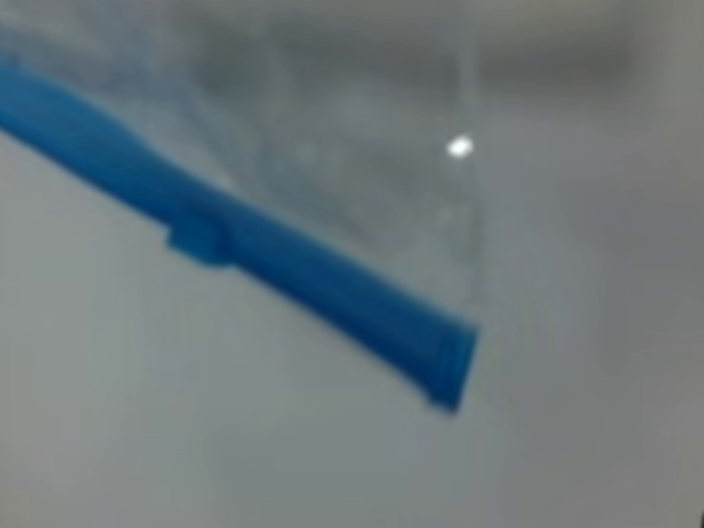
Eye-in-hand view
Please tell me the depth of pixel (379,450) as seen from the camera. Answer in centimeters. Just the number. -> 20.1
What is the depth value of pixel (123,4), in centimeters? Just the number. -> 23.0
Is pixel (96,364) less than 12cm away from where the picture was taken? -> No
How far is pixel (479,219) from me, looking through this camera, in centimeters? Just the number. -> 17.8
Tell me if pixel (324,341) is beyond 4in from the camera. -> Yes
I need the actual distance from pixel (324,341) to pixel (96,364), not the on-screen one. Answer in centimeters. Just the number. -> 7.8
